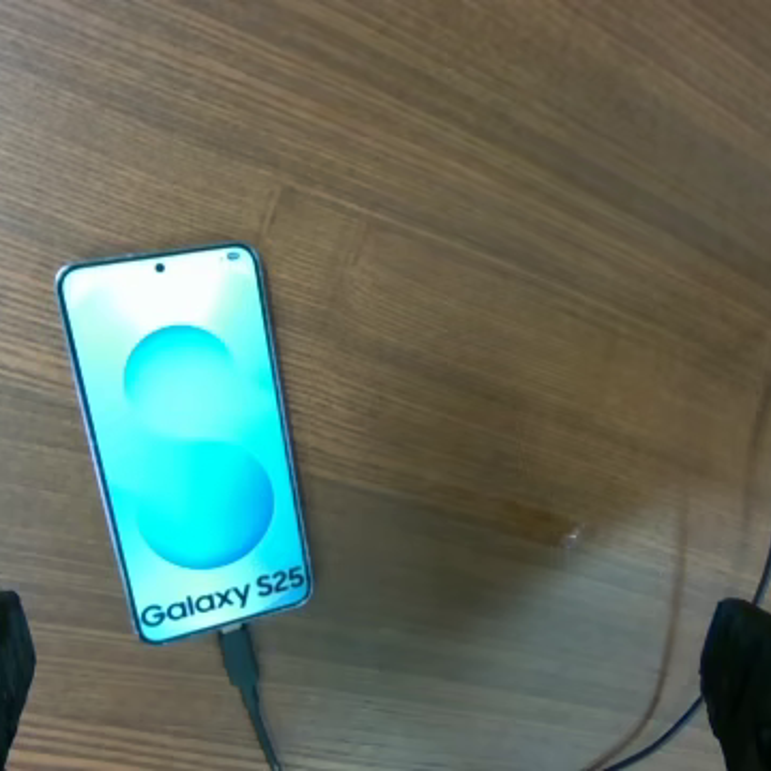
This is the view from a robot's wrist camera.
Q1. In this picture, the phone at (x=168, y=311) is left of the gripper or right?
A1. left

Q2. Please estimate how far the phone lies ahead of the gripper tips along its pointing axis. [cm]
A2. 16.3

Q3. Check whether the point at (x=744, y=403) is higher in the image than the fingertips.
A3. yes

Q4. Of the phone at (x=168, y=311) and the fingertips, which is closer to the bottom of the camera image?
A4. the fingertips

